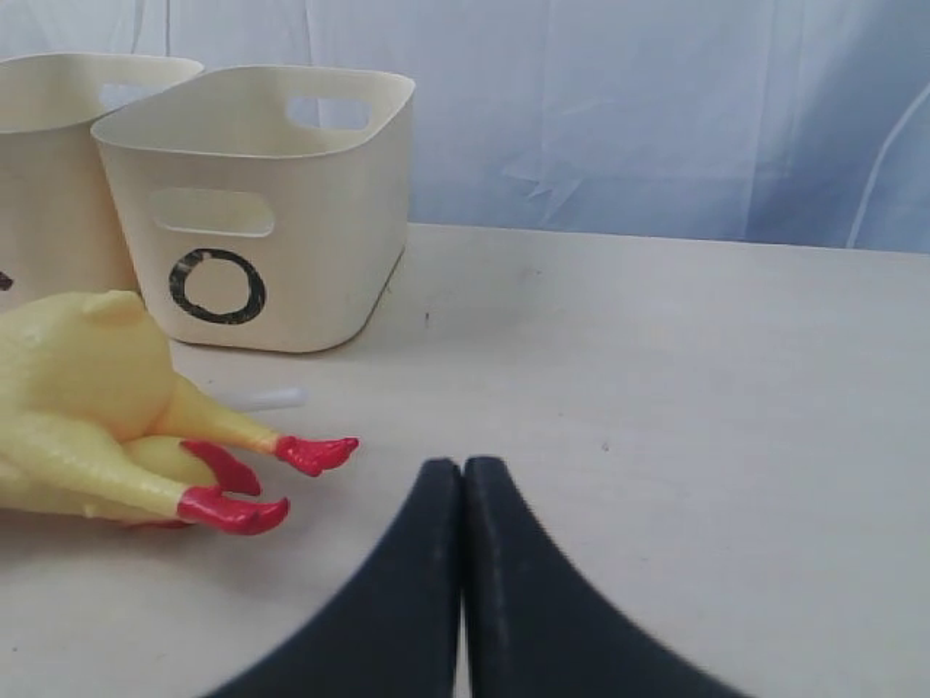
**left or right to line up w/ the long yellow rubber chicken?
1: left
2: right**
1

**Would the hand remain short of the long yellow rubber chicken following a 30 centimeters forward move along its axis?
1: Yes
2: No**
2

